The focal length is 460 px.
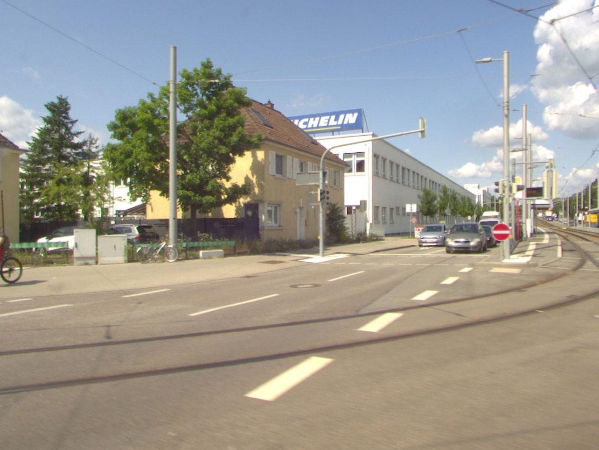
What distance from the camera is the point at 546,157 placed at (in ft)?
76.9

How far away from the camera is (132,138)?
2392 centimetres

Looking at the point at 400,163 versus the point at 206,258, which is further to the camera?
the point at 400,163

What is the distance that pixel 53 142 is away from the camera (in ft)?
144

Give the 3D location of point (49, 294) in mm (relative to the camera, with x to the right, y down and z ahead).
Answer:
(-6196, 1647, 11198)

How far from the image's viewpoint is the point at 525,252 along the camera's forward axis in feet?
73.1

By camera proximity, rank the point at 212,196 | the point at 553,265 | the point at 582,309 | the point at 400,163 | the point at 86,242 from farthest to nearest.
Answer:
the point at 400,163 → the point at 212,196 → the point at 86,242 → the point at 553,265 → the point at 582,309

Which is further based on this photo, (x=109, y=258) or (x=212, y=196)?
(x=212, y=196)

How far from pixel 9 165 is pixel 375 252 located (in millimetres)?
23326

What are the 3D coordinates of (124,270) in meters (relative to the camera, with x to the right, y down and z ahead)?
(-6.22, 1.56, 16.14)

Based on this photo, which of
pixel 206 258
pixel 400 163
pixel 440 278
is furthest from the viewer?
pixel 400 163

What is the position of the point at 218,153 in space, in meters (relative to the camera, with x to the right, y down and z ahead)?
(-3.57, -3.00, 20.05)

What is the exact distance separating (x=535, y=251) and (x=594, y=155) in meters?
10.2

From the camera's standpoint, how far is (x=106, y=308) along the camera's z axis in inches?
345

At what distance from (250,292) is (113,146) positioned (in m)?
14.7

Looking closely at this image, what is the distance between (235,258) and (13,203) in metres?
17.1

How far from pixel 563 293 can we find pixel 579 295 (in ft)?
0.93

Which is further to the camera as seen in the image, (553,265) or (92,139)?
(92,139)

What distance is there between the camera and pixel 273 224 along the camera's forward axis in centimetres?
2711

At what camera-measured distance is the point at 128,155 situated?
20.9 m

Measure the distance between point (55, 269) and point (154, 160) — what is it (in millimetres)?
9026

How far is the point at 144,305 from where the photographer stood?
29.6 feet

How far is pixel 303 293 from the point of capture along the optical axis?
34.8 ft
